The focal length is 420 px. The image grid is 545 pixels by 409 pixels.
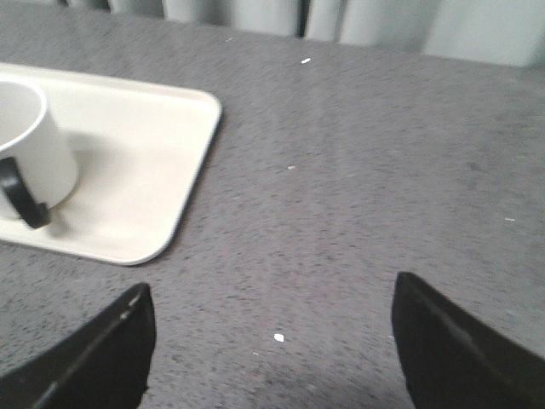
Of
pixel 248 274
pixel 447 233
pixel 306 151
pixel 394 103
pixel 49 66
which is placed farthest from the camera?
pixel 49 66

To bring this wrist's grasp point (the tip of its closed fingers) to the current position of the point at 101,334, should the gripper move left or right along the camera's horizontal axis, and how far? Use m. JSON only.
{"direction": "left", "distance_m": 0.036}

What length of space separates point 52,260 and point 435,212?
0.331 meters

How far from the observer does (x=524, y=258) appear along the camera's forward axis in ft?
1.139

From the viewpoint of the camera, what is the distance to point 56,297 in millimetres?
324

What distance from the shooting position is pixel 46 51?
0.533m

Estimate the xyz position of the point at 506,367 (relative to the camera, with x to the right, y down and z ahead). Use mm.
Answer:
(38, 29, 70)

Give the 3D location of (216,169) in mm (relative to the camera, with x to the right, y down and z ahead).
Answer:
(-58, -26, 409)

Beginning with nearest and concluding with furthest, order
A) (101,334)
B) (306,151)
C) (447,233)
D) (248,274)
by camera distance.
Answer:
1. (101,334)
2. (248,274)
3. (447,233)
4. (306,151)

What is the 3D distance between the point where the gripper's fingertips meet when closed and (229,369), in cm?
20.0

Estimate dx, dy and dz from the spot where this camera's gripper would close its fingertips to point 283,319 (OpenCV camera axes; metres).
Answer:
(0.006, 0.062, 0.197)

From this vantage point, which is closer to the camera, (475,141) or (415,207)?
(415,207)

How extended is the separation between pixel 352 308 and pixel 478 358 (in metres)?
0.255

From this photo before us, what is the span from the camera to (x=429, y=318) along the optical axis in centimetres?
9.2

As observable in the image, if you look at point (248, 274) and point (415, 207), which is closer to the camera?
point (248, 274)

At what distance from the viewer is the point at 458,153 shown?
0.422 meters

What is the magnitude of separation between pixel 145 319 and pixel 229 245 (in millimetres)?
251

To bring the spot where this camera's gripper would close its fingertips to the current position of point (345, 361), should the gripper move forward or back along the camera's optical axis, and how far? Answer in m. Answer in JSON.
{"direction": "forward", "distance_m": 0.179}

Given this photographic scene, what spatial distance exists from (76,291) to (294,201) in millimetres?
194

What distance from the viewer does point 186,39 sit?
1.808 ft

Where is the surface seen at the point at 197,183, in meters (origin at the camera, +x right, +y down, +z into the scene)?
(-0.075, -0.011, 0.397)

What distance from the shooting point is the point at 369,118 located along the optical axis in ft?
1.494

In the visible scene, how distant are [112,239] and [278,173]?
0.160 metres

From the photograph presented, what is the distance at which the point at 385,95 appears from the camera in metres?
0.481

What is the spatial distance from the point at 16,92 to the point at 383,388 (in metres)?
0.381

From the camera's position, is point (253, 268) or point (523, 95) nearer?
point (253, 268)

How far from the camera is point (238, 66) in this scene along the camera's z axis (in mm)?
514
